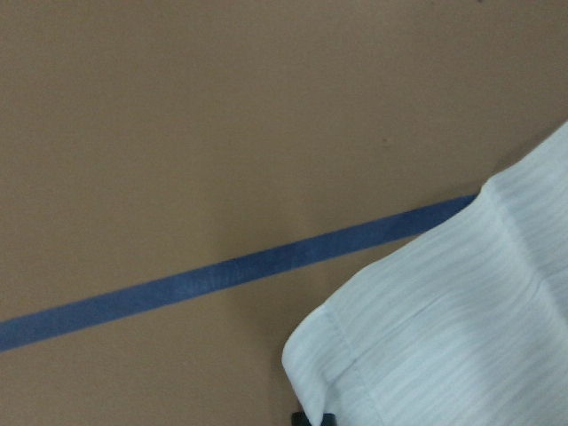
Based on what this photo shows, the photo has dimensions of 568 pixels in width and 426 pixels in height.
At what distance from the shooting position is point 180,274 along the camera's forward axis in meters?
0.151

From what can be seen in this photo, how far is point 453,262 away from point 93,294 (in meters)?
0.137

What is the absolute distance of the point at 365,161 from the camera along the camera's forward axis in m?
0.162

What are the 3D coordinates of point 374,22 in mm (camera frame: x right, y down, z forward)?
(35, -75, 161)

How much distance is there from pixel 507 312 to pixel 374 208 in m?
0.071

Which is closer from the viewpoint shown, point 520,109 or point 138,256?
point 138,256

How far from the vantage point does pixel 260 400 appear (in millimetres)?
157

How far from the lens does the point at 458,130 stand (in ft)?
0.551

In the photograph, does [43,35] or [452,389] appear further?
[452,389]

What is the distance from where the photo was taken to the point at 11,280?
142 mm

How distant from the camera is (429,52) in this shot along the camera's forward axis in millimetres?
165

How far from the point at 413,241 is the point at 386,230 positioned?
0.44 inches

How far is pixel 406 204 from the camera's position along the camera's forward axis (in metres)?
0.165

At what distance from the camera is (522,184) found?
170 mm

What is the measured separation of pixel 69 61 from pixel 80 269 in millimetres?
73

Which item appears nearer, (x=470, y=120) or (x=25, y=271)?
(x=25, y=271)

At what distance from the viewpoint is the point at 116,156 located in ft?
0.482

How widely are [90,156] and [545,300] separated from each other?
0.618 ft

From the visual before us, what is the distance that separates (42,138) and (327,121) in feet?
0.336

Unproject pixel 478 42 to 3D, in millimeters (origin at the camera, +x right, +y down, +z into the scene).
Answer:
(80, -71, 169)

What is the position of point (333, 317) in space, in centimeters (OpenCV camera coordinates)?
(1.8, 3.9, 15.7)
